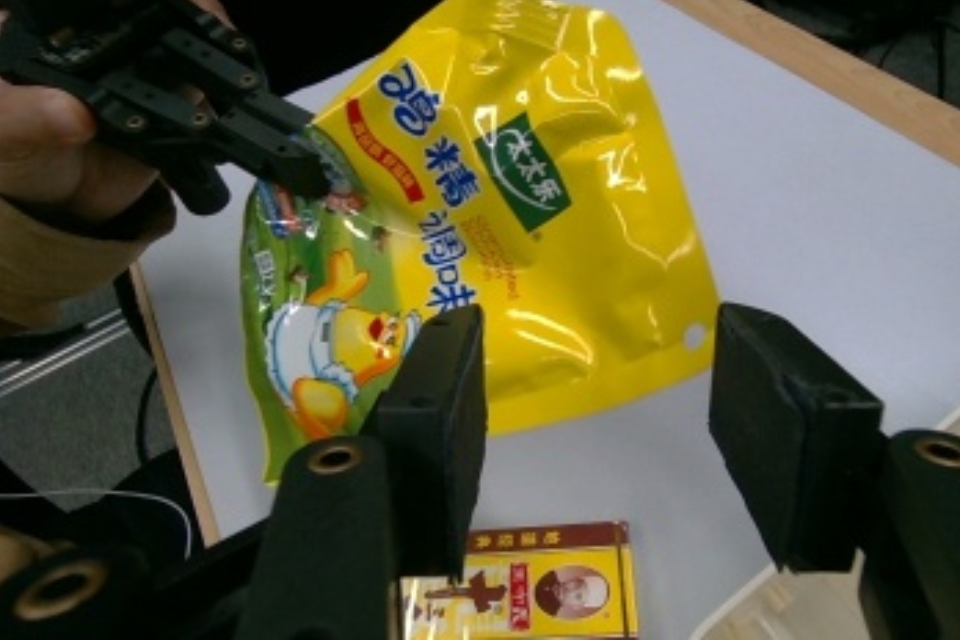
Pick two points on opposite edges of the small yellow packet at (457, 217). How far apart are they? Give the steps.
Real size ~ 12.5 cm
Edges: (418, 23), (502, 431)
Apparent size = sqrt((502 - 418)**2 + (431 - 23)**2) = 417 px
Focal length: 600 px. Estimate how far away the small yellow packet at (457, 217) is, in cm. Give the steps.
Distance from the camera = focal length * real size / apparent size = 600 * 12.5 / 417 = 18.0 cm
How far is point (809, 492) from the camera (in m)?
0.07
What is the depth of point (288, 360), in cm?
21.8
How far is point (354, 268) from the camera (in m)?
0.21
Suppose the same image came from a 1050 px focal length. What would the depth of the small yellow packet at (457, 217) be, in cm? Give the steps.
Distance from the camera = focal length * real size / apparent size = 1050 * 12.5 / 417 = 31.5 cm
